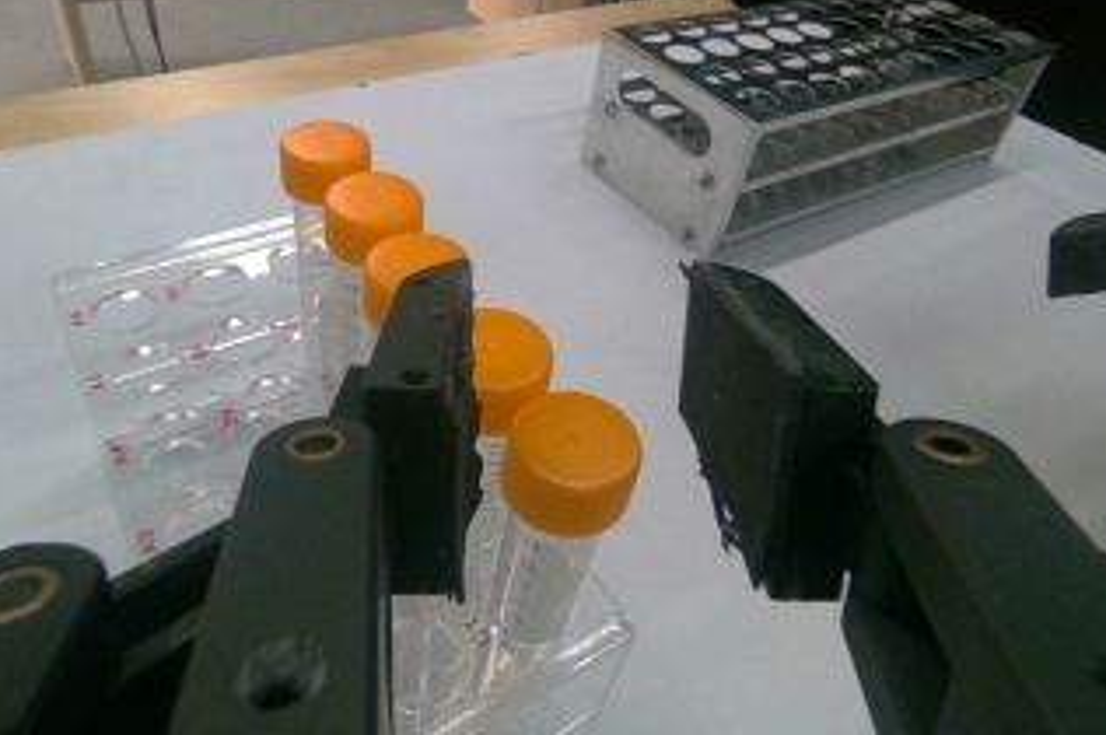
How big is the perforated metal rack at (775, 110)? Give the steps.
Physical size ≈ 26.1 cm
Edges: (582, 153), (1035, 82)
Size in the image = √((1035 − 582)² + (153 − 82)²) = 459 px
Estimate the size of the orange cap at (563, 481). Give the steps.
Physical size ≈ 2.2 cm
Edges: (548, 529), (592, 396)
Size in the image = √((592 − 548)² + (529 − 396)²) = 140 px
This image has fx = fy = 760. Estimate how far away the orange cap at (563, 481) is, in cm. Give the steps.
Depth = focal length × physical size / size in the image = 760 × 2.2 / 140 = 11.9 cm
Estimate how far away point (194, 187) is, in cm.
36.5
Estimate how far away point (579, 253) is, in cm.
35.5
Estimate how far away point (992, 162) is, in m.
0.461
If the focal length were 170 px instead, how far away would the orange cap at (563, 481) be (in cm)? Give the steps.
Depth = focal length × physical size / size in the image = 170 × 2.2 / 140 = 2.7 cm
